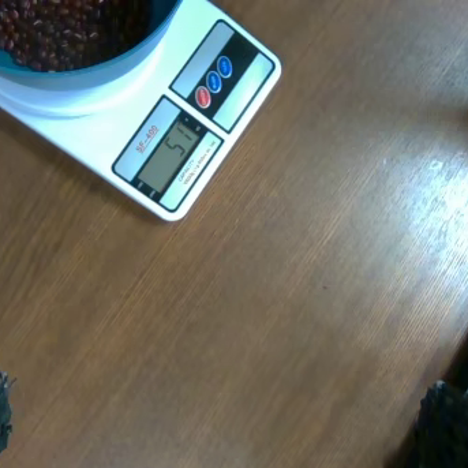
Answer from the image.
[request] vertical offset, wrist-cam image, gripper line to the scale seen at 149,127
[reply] Up: 0.9 centimetres.
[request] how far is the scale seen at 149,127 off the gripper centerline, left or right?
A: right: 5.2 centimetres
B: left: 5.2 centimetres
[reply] B
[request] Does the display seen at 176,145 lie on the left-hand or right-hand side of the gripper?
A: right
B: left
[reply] B
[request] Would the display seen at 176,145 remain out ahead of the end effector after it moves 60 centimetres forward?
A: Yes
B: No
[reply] B
